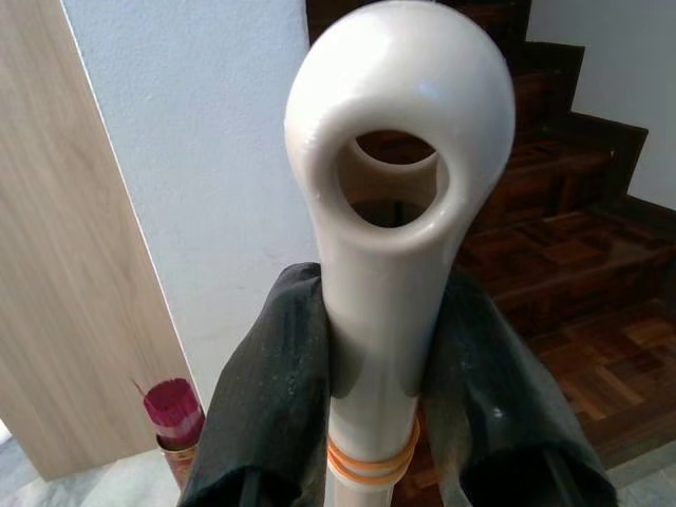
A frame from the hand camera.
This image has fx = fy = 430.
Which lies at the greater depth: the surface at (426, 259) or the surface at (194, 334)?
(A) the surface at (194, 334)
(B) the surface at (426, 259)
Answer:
A
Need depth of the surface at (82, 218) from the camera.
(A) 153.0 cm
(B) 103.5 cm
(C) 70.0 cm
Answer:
C
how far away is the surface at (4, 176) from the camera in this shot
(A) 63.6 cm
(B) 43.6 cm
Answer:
A
